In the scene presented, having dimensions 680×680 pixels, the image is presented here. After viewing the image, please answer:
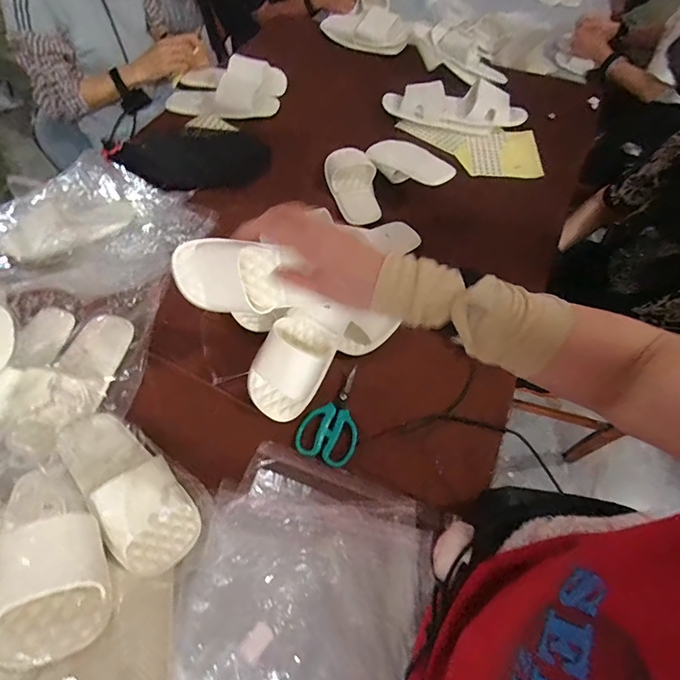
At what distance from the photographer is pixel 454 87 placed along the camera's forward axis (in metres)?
1.138

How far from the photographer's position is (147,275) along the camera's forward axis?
746 millimetres

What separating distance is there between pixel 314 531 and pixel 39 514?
1.089 ft

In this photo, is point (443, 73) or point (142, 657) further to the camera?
point (443, 73)

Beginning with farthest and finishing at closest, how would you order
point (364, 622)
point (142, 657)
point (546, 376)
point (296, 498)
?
point (296, 498) > point (364, 622) > point (142, 657) > point (546, 376)

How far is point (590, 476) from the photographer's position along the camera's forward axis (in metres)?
1.321

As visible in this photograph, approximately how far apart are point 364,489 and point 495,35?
1.470 meters

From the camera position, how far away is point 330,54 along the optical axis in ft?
3.899

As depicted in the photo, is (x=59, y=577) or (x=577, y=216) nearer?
(x=59, y=577)

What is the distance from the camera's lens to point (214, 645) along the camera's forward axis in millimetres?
476

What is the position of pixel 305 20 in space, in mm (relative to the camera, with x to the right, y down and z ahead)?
(-105, -984, 1308)

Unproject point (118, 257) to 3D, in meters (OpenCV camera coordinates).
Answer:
(-0.401, -0.150, 0.768)

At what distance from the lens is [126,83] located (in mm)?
1012

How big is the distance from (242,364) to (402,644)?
0.439m

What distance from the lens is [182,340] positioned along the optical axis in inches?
27.44

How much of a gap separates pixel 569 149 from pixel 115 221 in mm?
1068

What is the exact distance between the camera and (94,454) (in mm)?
559

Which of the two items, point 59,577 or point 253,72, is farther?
point 253,72

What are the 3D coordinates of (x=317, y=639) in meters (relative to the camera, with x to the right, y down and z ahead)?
(-0.025, 0.342, 0.484)

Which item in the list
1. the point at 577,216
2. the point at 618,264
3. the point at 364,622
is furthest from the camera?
the point at 577,216

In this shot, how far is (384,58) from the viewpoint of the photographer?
1.143 metres

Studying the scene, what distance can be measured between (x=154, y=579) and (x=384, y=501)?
0.943 ft

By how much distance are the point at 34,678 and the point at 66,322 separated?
0.508m
